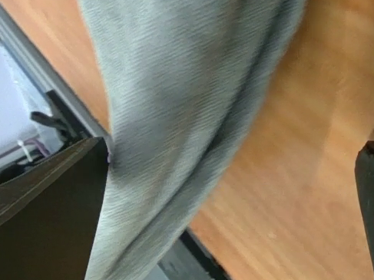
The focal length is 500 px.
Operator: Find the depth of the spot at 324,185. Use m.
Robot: Roughly 0.186 meters
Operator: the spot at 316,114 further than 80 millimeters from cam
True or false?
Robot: True
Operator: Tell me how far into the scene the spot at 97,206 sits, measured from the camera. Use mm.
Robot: Roughly 144 millimeters
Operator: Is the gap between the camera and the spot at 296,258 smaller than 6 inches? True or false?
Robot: False
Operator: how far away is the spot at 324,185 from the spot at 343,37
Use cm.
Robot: Roughly 6.9 centimeters
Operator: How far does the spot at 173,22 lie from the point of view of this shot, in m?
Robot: Roughly 0.132 meters
